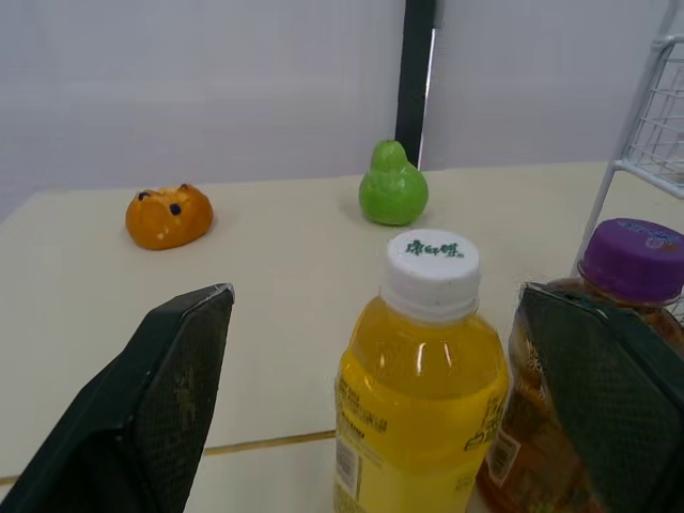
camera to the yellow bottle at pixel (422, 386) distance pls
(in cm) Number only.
12.3
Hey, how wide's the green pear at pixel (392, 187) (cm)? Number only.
7.0
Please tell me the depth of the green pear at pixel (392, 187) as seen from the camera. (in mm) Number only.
433
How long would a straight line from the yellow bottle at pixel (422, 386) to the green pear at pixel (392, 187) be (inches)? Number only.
13.0
